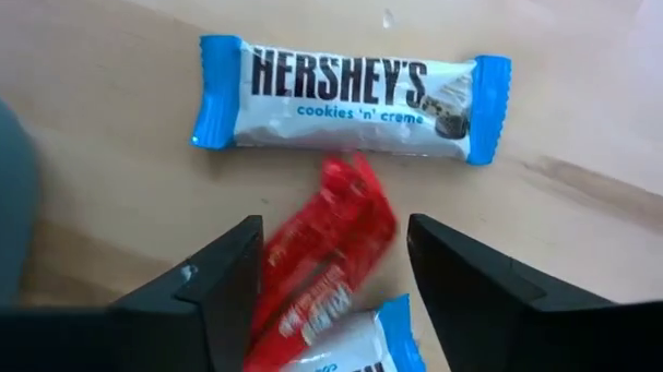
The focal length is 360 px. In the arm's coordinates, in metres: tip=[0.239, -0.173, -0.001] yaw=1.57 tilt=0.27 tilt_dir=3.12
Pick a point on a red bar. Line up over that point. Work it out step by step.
Red bar: pixel (324, 251)
Spot straight below the gripper: (346, 233)
Gap right in the picture: about -0.007 m
Gap up in the picture: about -0.004 m
Picture right, in the arm's axes = (cos(yaw), sin(yaw)) = (cos(1.57), sin(1.57)) = (0.001, 1.000)
Picture up, in the arm's axes = (-sin(yaw), cos(yaw)) = (-1.000, 0.001)
Move = gap right * picture right + gap up * picture up = -0.007 * (0.001, 1.000) + (-0.004) * (-1.000, 0.001) = (0.004, -0.007) m
Goal = tip + move = (0.239, -0.173) + (0.004, -0.007) = (0.243, -0.180) m
Length of the move = sqrt(0.004^2 + (-0.007)^2) = 0.008 m
Lined up before the move (within 0.02 m)? 0.008 < 0.02, so yes
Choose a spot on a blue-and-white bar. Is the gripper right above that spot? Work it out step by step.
Blue-and-white bar: pixel (348, 94)
Spot straight below the gripper: (346, 233)
Gap right in the picture: about 0.000 m
Gap up in the picture: about 0.042 m
Picture right, in the arm's axes = (cos(yaw), sin(yaw)) = (cos(1.57), sin(1.57)) = (0.001, 1.000)
Picture up, in the arm's axes = (-sin(yaw), cos(yaw)) = (-1.000, 0.001)
Move = gap right * picture right + gap up * picture up = 0.000 * (0.001, 1.000) + 0.042 * (-1.000, 0.001) = (-0.042, 0.000) m
Goal = tip + move = (0.239, -0.173) + (-0.042, 0.000) = (0.197, -0.173) m
Length of the move = sqrt((-0.042)^2 + 0.000^2) = 0.042 m
Lined up (within 0.02 m)? 0.042 >= 0.02, so no
